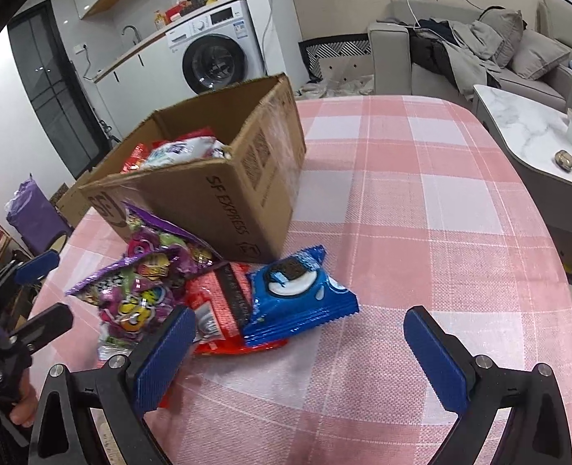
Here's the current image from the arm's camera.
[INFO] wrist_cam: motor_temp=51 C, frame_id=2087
- Estimate, in the real 3D scene, the distance from the spot seen at (300, 295) to the spot at (346, 382). Give it in centimeters.
- 6.8 centimetres.
- What's the distance to the spot at (188, 68) from the camera position (centimeters)?
- 175.0 centimetres.
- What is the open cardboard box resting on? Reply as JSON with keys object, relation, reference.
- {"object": "open cardboard box", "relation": "on", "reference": "table"}
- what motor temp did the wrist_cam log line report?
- The log line reported a motor temp of 51 C.
- Tell me how far it is between the spot at (513, 297) and the spot at (386, 84). Give it in centimeters.
- 144.1 centimetres.
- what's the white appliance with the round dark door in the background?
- It's a front-loading washing machine.
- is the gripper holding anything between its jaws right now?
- No, nothing is held between the jaws.
